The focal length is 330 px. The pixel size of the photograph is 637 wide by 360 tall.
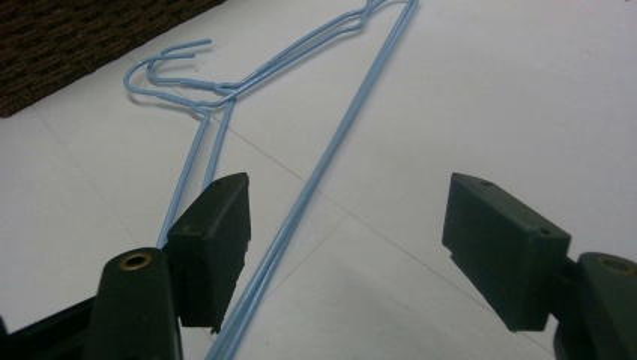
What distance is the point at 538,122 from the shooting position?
0.201 meters

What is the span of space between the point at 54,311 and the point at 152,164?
99 mm

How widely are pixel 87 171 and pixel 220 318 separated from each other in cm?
21.0

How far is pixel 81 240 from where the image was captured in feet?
0.631

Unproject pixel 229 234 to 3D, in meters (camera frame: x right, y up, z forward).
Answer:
(-0.022, -0.014, 0.080)

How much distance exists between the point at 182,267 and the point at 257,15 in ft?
1.067

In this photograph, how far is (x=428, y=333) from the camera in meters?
0.139

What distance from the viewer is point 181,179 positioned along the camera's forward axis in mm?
209

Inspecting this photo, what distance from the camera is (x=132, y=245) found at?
18.6cm

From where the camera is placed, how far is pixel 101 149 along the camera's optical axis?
24.0 cm

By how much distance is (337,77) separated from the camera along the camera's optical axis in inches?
10.04

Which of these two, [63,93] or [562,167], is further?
[63,93]

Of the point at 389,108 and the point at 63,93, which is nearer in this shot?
the point at 389,108

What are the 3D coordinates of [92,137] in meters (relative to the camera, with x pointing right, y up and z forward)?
(-0.174, 0.033, 0.250)

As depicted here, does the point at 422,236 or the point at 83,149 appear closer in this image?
the point at 422,236

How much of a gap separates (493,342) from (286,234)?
10.6 centimetres

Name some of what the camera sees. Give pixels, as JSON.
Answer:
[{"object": "long wires", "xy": [328, 158]}]

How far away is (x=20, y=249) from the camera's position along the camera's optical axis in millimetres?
194
